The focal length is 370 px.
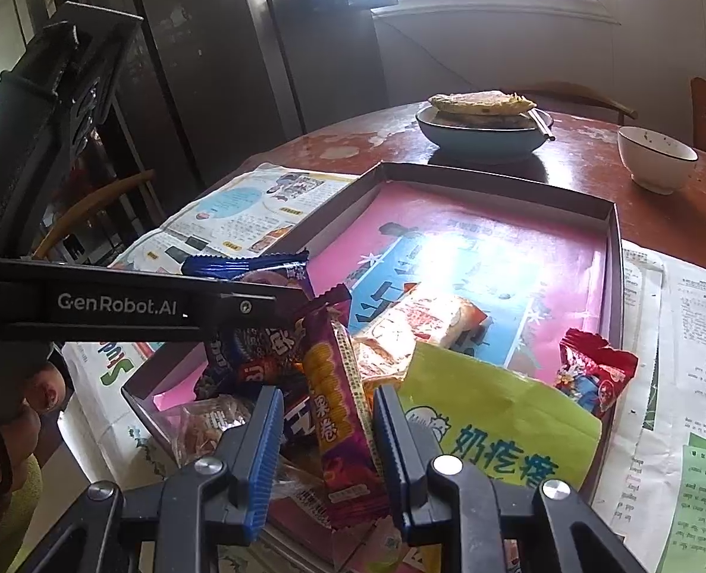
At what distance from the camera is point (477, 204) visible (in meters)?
0.302

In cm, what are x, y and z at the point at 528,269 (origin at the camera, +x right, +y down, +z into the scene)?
(12.1, -1.3, 23.2)

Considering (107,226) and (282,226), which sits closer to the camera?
(282,226)

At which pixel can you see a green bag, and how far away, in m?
[496, 422], 0.104 m

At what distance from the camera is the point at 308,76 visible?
90.7cm

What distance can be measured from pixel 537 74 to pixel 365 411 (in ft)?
4.372

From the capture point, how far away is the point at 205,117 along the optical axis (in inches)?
38.92

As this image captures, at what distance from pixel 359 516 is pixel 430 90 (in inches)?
55.67

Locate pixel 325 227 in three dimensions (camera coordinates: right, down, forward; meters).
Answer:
(-0.022, -0.048, 0.296)

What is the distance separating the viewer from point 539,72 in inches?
38.61

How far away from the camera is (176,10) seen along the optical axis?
2.451 ft

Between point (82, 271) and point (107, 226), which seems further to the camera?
point (107, 226)

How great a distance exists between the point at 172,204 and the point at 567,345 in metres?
1.557

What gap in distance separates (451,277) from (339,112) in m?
0.998

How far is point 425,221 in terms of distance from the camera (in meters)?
0.298

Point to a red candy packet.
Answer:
(594, 368)

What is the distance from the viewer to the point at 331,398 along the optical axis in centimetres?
11.4

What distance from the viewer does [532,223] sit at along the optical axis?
27.1 centimetres

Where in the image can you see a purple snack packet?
[341,410]

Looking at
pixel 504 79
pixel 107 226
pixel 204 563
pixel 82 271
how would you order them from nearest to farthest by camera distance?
pixel 204 563
pixel 82 271
pixel 504 79
pixel 107 226
